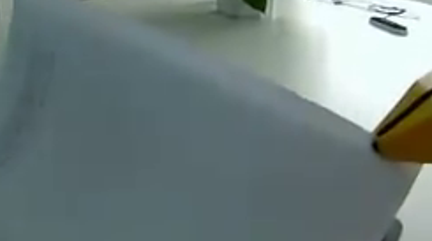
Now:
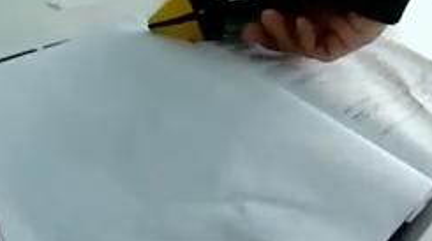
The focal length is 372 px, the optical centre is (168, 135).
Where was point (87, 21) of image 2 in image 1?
out of view
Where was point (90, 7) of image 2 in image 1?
out of view
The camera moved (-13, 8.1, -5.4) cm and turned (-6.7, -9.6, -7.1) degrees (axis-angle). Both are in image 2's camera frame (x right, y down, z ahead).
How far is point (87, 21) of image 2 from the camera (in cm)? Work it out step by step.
Same point in image 1: out of view, so can't triangulate
Estimated depth ≈ 39.0 cm
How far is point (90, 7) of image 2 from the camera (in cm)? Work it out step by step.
Same point in image 1: out of view, so can't triangulate
Estimated depth ≈ 43.8 cm
